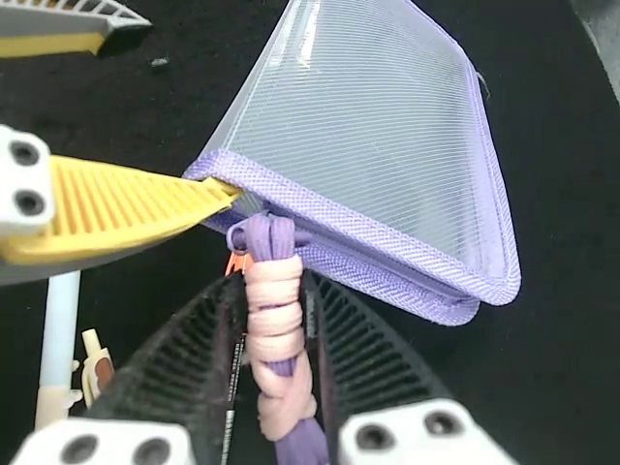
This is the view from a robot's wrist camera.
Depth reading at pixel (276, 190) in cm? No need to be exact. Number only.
15
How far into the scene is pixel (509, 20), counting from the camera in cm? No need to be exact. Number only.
31
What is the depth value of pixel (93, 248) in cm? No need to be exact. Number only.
10
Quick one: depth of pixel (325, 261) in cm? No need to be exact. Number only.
17
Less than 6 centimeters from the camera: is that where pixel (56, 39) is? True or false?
false
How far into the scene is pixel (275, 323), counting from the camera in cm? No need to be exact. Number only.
12
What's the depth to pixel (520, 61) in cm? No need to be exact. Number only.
31
